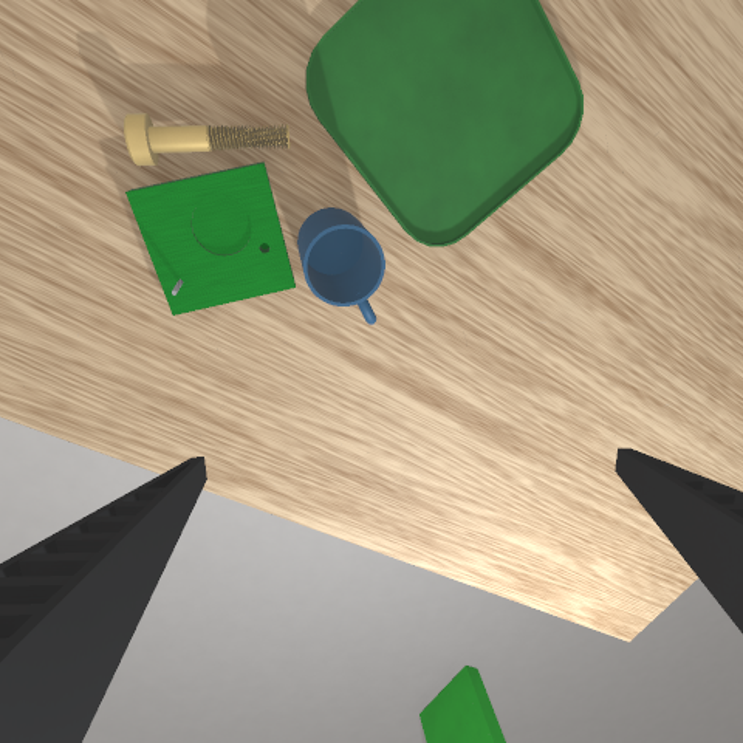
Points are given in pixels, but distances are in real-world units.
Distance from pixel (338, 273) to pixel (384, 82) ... 16.8 centimetres
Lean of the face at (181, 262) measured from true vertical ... 90°
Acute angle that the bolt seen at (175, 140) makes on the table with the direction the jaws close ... 0°
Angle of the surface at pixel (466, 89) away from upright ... 90°
